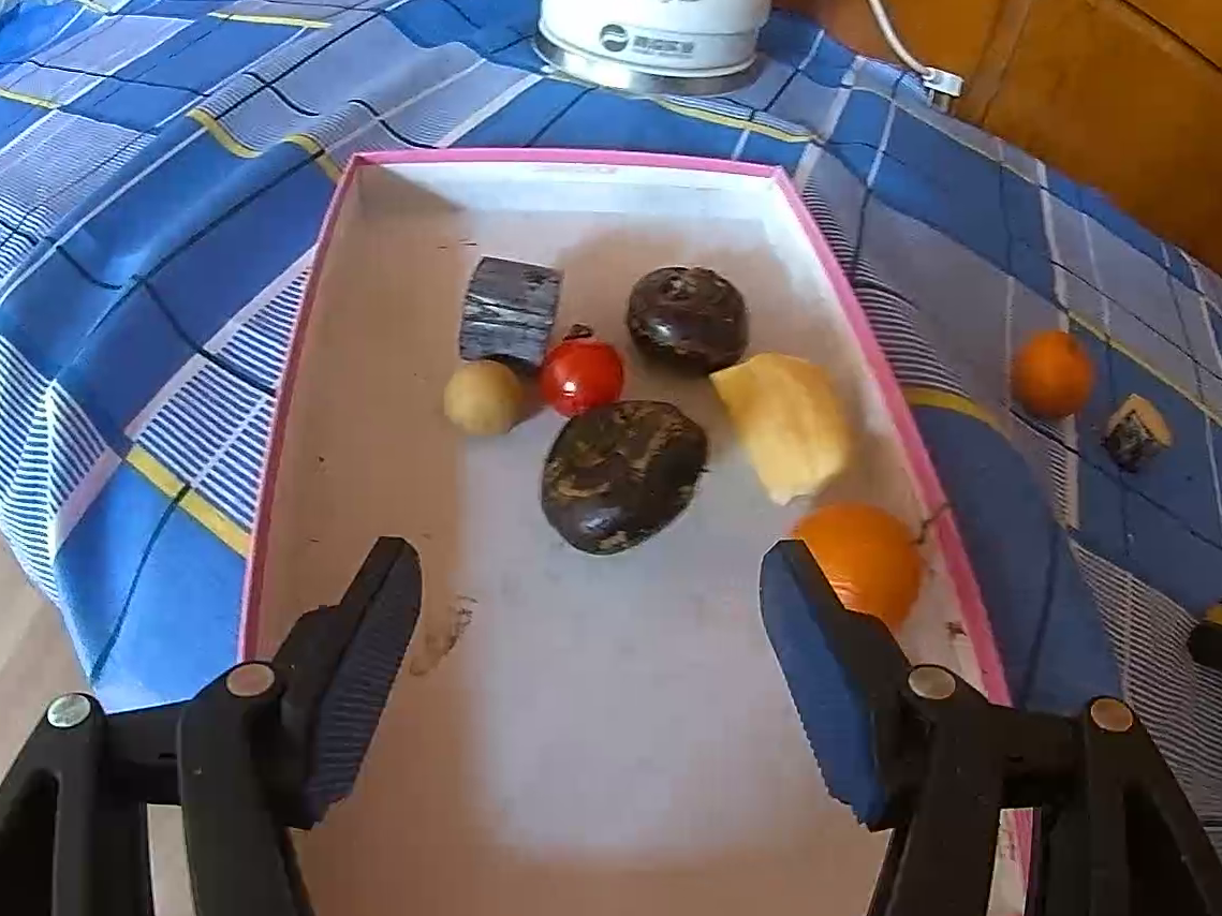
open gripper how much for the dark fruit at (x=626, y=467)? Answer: 4.4 cm
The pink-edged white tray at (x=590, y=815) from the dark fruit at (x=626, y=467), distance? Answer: 9.0 cm
